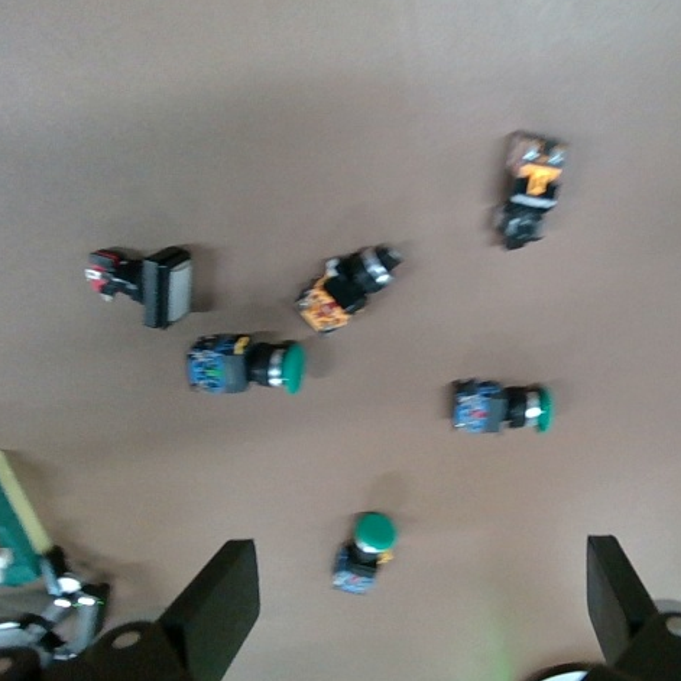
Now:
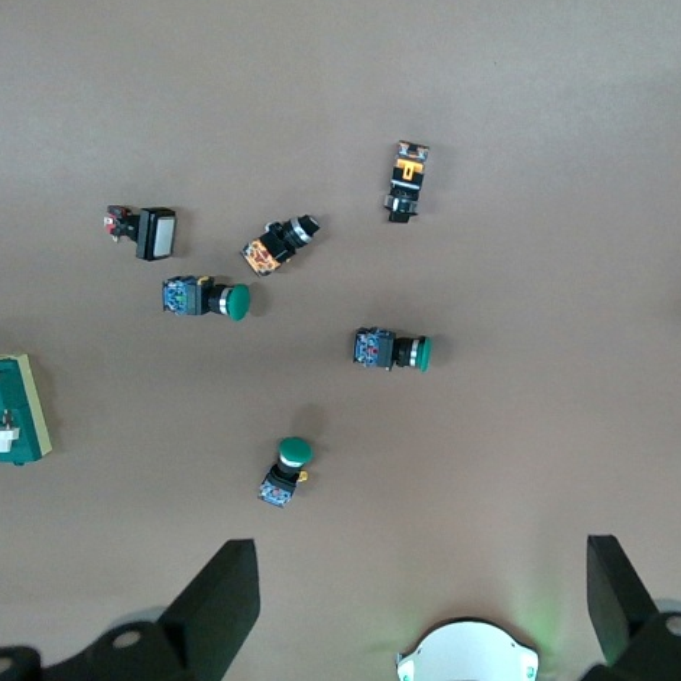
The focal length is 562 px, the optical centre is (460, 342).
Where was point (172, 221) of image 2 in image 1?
[189, 268]
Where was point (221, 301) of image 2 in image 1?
[272, 371]
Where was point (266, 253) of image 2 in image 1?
[333, 306]
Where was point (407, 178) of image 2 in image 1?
[533, 192]
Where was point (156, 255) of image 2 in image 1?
[172, 319]
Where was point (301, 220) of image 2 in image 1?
[379, 256]
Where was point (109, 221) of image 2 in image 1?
[95, 276]
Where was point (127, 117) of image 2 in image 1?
[103, 119]
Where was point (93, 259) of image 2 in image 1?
[78, 324]
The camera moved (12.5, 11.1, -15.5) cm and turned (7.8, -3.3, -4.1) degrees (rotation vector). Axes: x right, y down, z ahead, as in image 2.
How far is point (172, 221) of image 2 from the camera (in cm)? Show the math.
In image 1: (189, 268)
Lens distortion: small
Corrected for the turn = (189, 268) rotated by (-7.8, 3.3, 4.1) degrees = (233, 328)
Shift in y = 328 - 221 = 107 px
Pixels from centre = 328 - 342 = -14 px
Depth = (focal length * move down - pixels from centre * move ahead) / shift = (562 * 11.1 - (-14) * (-15.5)) / 107 = (6238.2 - 217) / 107 = 6021.2 / 107 = 56.3 cm
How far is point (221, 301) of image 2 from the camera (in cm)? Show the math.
In image 1: (272, 371)
Lens distortion: small
Corrected for the turn = (272, 371) rotated by (-7.8, 3.3, 4.1) degrees = (301, 435)
Shift in y = 435 - 301 = 134 px
Pixels from centre = 435 - 342 = 93 px
Depth = (focal length * move down - pixels from centre * move ahead) / shift = (562 * 11.1 - 93 * (-15.5)) / 134 = (6238.2 - (-1441.5)) / 134 = 7679.7 / 134 = 57.3 cm
